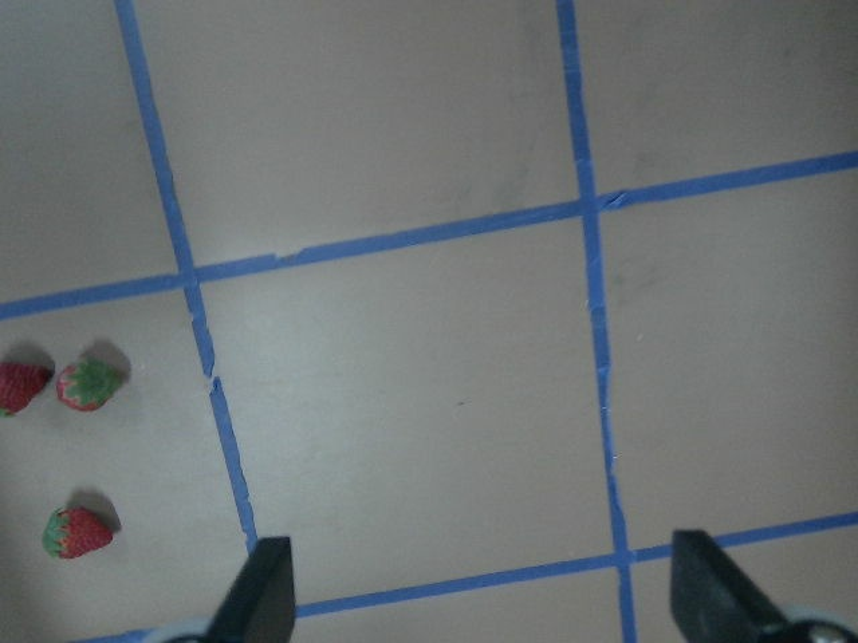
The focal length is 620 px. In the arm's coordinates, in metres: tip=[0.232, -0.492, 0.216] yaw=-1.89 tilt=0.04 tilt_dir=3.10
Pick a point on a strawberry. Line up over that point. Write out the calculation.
Strawberry: at (75, 532)
Spot straight below the gripper: (449, 360)
Offset right in the image: about -0.235 m
Offset up in the image: about -0.098 m
Image right, in the arm's axes = (cos(yaw), sin(yaw)) = (cos(-1.89), sin(-1.89)) = (-0.314, -0.949)
Image up, in the arm's axes = (-sin(yaw), cos(yaw)) = (0.949, -0.314)
Move = offset right * image right + offset up * image up = -0.235 * (-0.314, -0.949) + (-0.098) * (0.949, -0.314) = (-0.019, 0.254) m
Goal = tip + move = (0.232, -0.492) + (-0.019, 0.254) = (0.213, -0.238) m
Distance to move = sqrt((-0.019)^2 + 0.254^2) = 0.255 m
Lined up before moving (within 0.02 m)? 0.255 >= 0.02, so no
